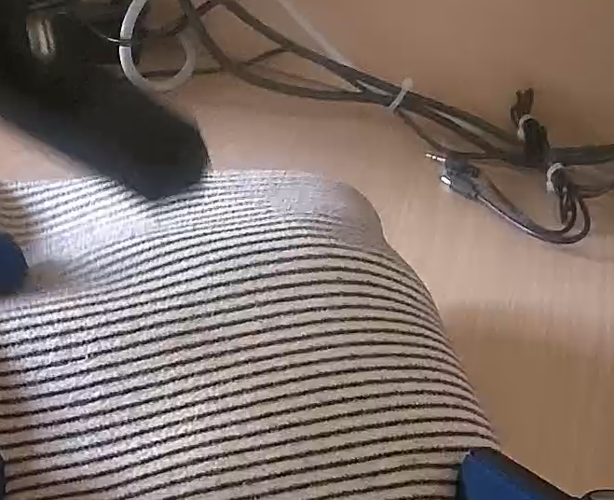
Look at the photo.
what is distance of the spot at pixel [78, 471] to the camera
about 12.1 centimeters

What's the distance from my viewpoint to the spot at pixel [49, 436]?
about 12.6 centimeters

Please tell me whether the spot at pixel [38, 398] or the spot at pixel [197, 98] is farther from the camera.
the spot at pixel [197, 98]

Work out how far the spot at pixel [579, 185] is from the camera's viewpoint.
about 40.2 centimeters

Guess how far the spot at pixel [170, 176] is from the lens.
about 11.9 centimeters

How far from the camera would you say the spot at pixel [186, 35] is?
about 43.9 centimeters

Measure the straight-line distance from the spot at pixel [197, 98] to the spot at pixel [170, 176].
about 32.7 centimeters

